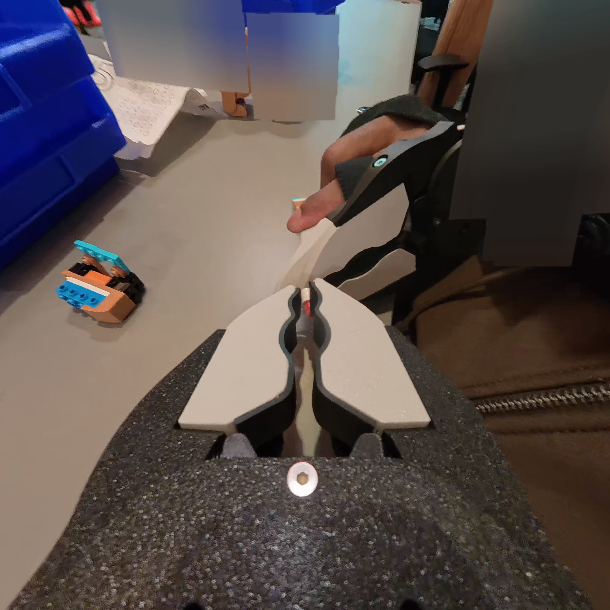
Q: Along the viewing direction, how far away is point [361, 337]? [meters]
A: 0.090 m.
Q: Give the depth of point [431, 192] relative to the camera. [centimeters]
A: 13.7 cm.
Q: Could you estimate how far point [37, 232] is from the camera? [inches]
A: 7.9 in.
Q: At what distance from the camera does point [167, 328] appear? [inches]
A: 7.0 in.
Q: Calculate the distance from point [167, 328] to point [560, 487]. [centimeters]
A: 21.3 cm.
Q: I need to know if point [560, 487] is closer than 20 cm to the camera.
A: Yep.
